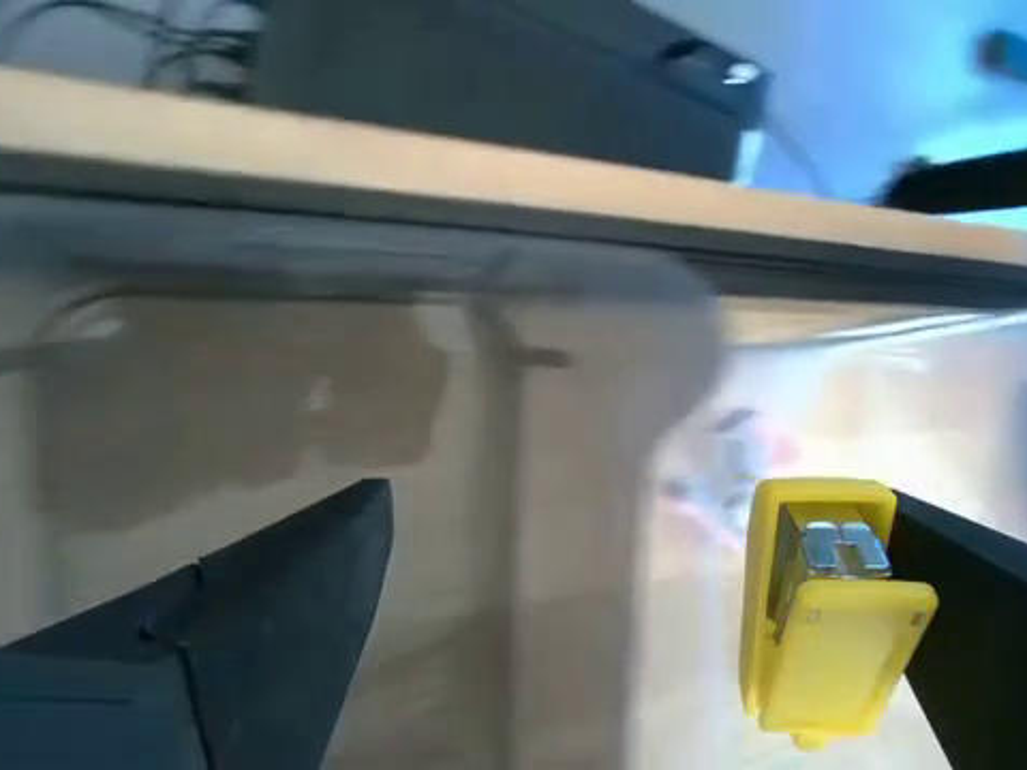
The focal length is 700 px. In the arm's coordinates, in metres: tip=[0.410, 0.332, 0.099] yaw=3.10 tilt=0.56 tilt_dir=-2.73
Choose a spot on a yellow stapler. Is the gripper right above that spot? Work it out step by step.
Yellow stapler: at (833, 606)
Where the gripper would land: (422, 426)
Gap right in the picture ≈ 0.009 m
Gap up in the picture ≈ -0.005 m
Picture right, in the arm's axes = (cos(yaw), sin(yaw)) = (cos(3.10), sin(3.10)) = (-0.999, 0.042)
Picture up, in the arm's axes = (-sin(yaw), cos(yaw)) = (-0.042, -0.999)
Move = gap right × picture right + gap up × picture up = 0.009 × (-0.999, 0.042) + (-0.005) × (-0.042, -0.999) = (-0.009, 0.005) m
New position = tip + move = (0.410, 0.332) + (-0.009, 0.005) = (0.401, 0.337) m
Length of the move = √((-0.009)² + 0.005²) = 0.010 m
Lined up (within 0.02 m)? 0.010 < 0.02, so yes
